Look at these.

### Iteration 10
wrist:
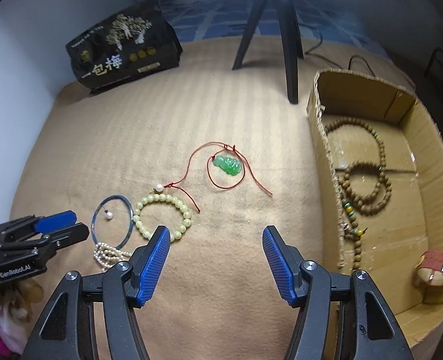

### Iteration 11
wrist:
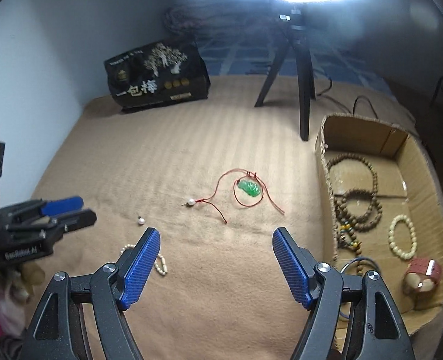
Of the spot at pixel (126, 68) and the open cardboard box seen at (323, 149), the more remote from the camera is the spot at pixel (126, 68).
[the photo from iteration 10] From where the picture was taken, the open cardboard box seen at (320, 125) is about 12.3cm away.
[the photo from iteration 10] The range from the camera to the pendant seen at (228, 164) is 19.4cm.
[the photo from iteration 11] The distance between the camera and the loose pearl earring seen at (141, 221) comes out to 23.5cm.
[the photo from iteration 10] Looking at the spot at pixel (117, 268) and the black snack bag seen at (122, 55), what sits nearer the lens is the spot at pixel (117, 268).
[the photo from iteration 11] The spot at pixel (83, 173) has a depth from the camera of 32.5cm.
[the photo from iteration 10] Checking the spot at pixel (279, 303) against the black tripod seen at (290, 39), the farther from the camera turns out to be the black tripod seen at (290, 39).
